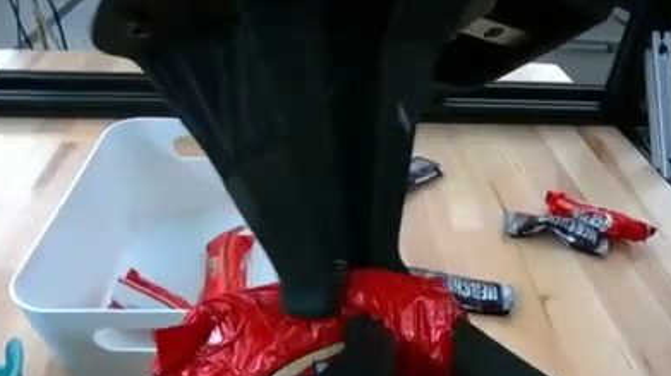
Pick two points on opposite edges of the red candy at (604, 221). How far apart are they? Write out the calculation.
Real size ~ 8.3 cm
Edges: (546, 201), (648, 237)
Size in the image = sqrt((648 - 546)**2 + (237 - 201)**2) = 108 px
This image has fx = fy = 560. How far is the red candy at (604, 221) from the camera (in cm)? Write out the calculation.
Depth = focal length * real size / size in the image = 560 * 8.3 / 108 = 43.0 cm
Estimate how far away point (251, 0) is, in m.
0.098
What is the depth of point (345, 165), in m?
0.119
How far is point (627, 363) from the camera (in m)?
0.354
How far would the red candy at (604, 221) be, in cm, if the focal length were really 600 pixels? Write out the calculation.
Depth = focal length * real size / size in the image = 600 * 8.3 / 108 = 46.1 cm
